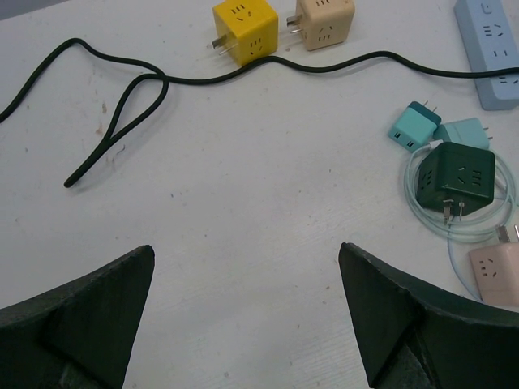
> Can you tell how far the teal charger near (417, 125) is from the camera, in centimeters? Number only.
36.0
> Tell me the width of the teal charger near (417, 125) in the real world. Use centimeters. Number only.
4.1
